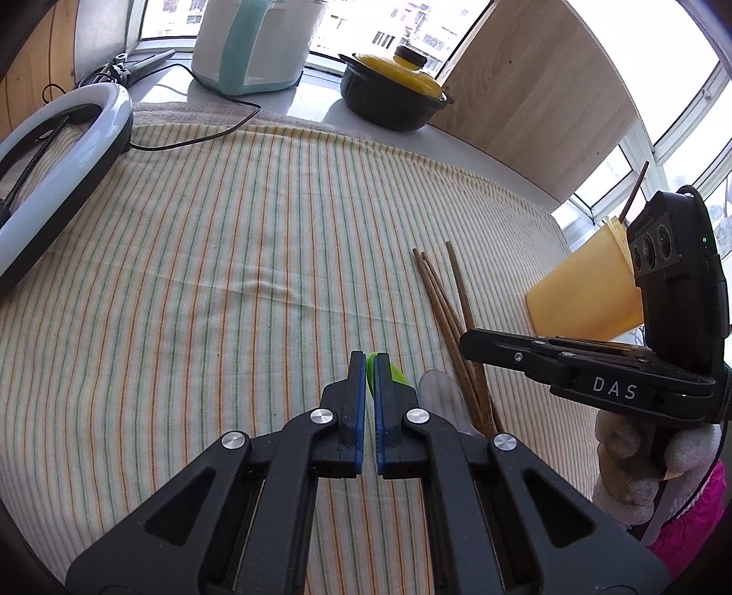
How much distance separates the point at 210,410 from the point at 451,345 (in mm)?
166

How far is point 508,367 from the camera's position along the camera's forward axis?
13.3cm

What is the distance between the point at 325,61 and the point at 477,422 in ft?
1.92

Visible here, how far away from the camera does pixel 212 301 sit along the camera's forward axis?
0.14 metres

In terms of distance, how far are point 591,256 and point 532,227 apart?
227mm

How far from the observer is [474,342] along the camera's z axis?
0.15 meters

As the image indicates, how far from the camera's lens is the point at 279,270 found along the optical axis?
0.570 ft

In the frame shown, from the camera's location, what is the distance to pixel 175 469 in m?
0.09

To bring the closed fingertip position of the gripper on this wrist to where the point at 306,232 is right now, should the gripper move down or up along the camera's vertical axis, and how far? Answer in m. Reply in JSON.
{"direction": "up", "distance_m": 0.076}

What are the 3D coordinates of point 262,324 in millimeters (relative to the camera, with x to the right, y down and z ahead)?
(-59, 20, 152)

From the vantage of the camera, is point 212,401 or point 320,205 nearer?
point 212,401

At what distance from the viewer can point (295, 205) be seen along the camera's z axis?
20.7 cm

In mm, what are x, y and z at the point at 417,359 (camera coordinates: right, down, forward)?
(35, 47, 185)

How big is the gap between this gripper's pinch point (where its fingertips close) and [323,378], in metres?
0.04

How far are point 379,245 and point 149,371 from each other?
7.24 inches

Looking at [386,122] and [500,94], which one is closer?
[386,122]

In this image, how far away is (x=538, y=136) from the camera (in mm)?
485

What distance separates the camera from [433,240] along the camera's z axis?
0.26 metres

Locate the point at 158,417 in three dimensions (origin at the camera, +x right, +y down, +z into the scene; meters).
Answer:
(-0.103, 0.063, 0.101)

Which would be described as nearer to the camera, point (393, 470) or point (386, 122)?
point (393, 470)

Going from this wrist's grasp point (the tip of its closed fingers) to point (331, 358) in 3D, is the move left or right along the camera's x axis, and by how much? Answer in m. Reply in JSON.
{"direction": "left", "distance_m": 0.021}

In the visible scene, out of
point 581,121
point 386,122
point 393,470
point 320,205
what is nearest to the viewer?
point 393,470

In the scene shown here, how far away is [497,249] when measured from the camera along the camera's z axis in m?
0.31

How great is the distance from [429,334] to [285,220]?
0.13m

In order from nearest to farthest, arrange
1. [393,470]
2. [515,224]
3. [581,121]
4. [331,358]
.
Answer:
[393,470] → [331,358] → [515,224] → [581,121]

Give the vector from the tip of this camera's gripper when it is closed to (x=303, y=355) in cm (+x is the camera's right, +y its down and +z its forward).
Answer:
(-3.6, 0.2, 2.4)

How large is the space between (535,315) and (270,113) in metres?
0.37
